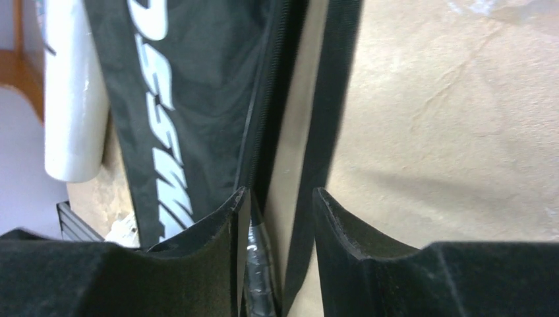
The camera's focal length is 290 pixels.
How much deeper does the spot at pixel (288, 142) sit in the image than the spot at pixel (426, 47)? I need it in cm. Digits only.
6.7
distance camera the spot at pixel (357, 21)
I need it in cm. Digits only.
16.8
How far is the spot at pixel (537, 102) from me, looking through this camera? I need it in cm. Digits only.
13.0
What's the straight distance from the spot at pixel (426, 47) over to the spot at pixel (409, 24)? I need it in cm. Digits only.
1.6
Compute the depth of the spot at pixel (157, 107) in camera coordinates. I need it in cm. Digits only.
21.8
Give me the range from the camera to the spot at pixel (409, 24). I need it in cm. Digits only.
15.3
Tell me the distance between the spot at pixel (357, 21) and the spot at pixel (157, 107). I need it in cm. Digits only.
15.5
